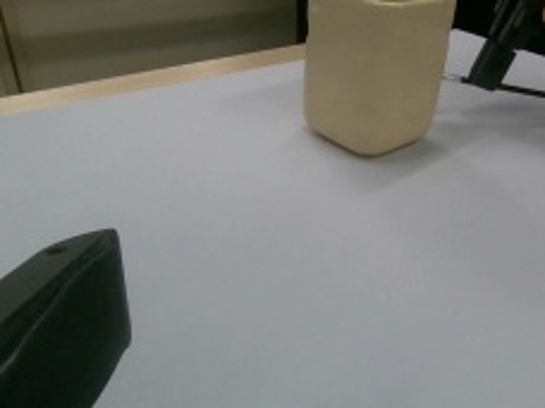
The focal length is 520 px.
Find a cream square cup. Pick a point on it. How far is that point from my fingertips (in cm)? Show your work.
Where the fingertips would meet: pixel (370, 242), depth: about 11.2 cm
Cream square cup: pixel (381, 20), depth: about 31.8 cm
Forward = object depth - fingertip depth = 31.8 - 11.2 = 20.6 cm
Right of the fingertips: about 2.6 cm
Down from the fingertips: about -12.5 cm
Total distance = sqrt(forward^2 + right^2 + down^2) = sqrt(20.6^2 + 2.6^2 + (-12.5)^2) = 24.2 cm
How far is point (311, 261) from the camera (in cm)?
27.6
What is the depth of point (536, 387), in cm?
21.6
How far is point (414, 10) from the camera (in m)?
0.321
